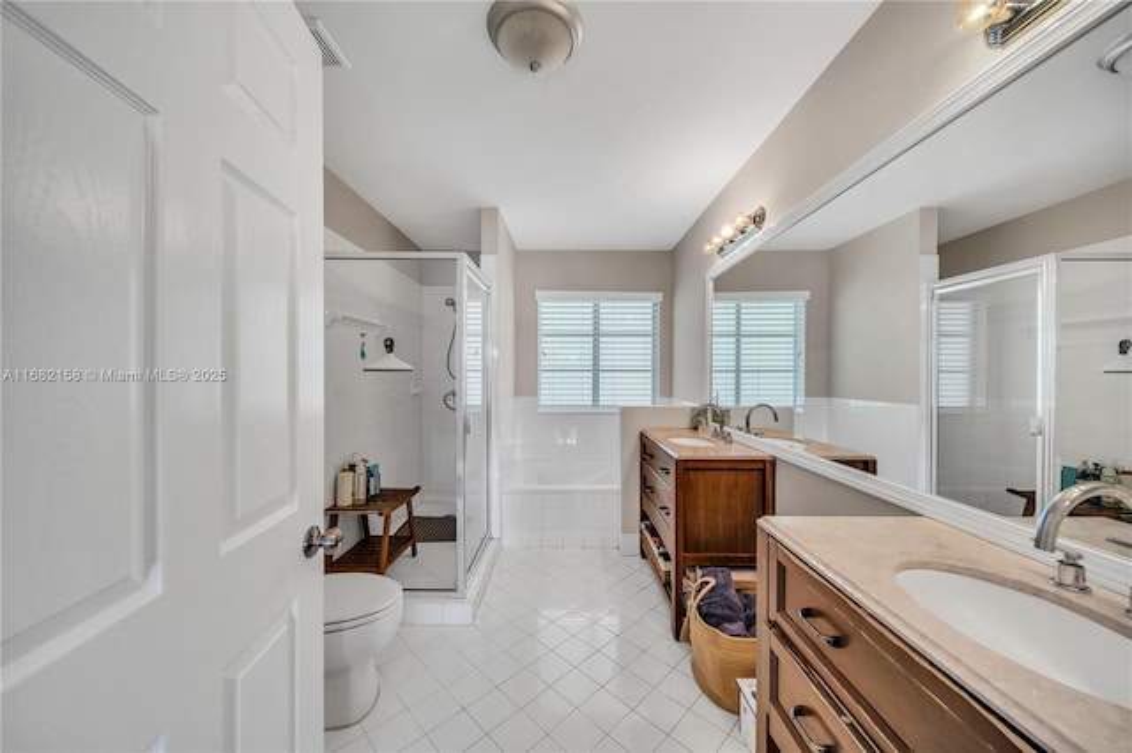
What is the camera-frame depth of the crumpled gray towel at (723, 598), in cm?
179.0
